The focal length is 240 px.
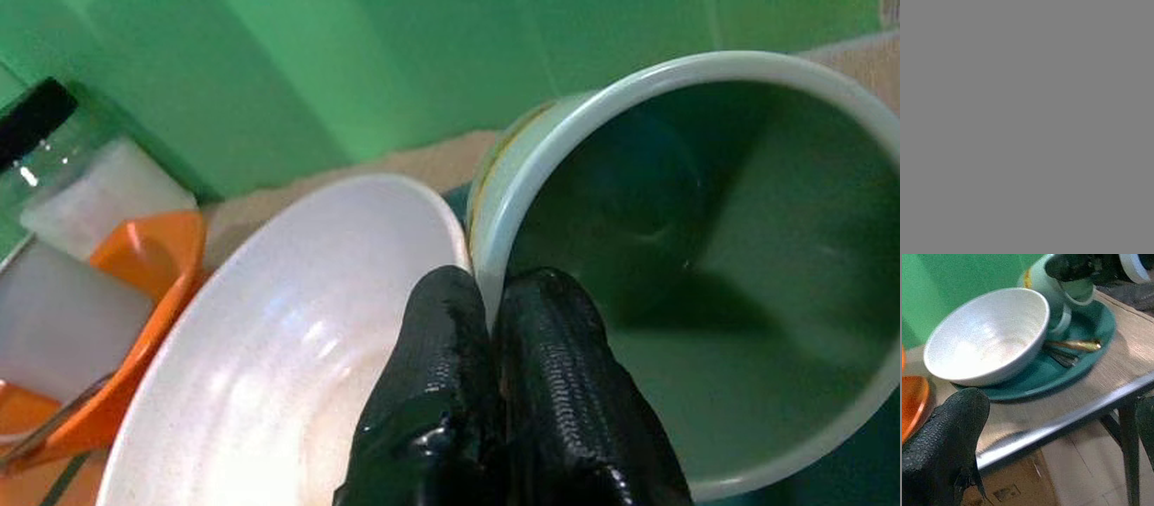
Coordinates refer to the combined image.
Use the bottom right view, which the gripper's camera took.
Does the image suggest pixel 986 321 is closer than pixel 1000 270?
Yes

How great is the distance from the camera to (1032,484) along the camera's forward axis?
0.494 meters

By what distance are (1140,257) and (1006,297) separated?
17.9 cm

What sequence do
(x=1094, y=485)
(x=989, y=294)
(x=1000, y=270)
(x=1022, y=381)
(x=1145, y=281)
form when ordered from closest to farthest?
(x=1145, y=281)
(x=1022, y=381)
(x=989, y=294)
(x=1000, y=270)
(x=1094, y=485)

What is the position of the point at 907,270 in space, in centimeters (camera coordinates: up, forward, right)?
(17.8, 39.4, -19.7)

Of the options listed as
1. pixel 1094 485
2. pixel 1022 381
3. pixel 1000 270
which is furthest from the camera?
pixel 1094 485

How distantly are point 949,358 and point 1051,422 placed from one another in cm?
14.8

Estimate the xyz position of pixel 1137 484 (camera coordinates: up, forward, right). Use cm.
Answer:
(-22.7, 49.5, 23.7)

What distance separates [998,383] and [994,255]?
0.271 m

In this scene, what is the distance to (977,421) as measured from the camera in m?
0.089

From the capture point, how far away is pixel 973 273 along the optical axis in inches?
16.60

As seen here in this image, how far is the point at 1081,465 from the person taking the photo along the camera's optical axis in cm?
82.8

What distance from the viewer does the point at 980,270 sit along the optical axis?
42.2 cm

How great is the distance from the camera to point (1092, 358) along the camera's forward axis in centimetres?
24.0

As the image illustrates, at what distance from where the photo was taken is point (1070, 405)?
0.236 meters

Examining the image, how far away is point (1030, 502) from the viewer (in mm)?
537

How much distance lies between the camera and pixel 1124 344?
0.275 metres

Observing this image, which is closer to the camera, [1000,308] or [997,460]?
[997,460]

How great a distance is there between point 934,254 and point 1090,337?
29.8 cm

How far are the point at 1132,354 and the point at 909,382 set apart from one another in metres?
0.299

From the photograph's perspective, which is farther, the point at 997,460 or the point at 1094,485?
the point at 1094,485

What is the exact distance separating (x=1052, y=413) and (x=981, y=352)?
5.43 inches

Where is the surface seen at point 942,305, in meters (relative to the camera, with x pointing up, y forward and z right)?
(0.136, 0.437, -0.155)
